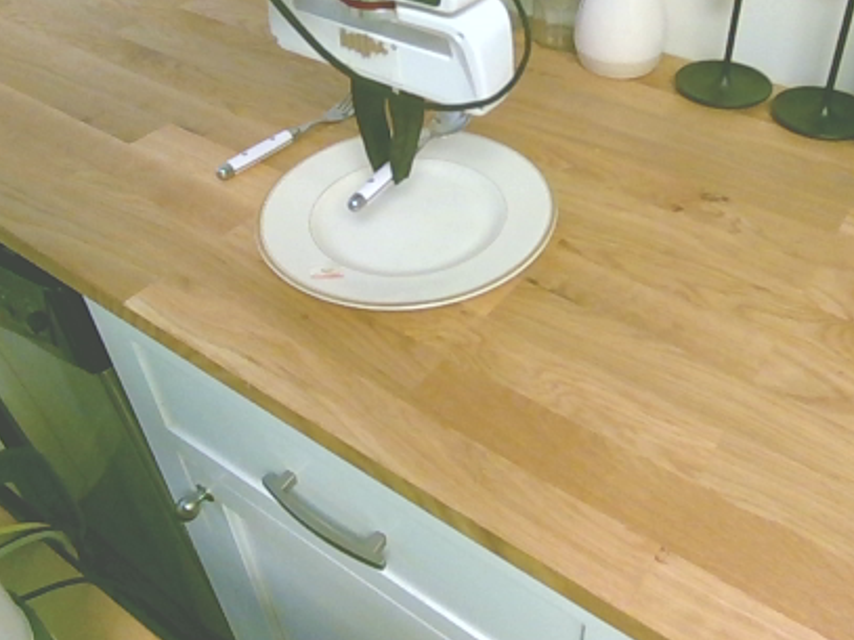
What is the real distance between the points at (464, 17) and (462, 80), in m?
0.050
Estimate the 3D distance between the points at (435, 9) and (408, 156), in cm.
15.9
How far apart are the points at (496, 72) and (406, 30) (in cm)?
7.0
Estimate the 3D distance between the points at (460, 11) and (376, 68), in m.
0.100
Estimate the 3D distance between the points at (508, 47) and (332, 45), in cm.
13.8
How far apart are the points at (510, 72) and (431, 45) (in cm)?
5.8
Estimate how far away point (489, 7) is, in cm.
54.5
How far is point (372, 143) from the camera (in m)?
0.664
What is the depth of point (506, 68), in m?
0.573
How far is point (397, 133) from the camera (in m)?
0.641
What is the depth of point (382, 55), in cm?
59.2
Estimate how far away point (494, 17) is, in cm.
54.6
